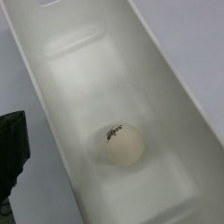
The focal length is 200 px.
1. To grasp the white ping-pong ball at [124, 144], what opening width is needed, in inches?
Looks like 1.5 inches.
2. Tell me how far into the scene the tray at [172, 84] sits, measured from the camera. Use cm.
Approximately 15.1 centimeters.
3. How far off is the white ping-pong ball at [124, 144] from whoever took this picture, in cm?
Estimated at 18.4 centimeters.
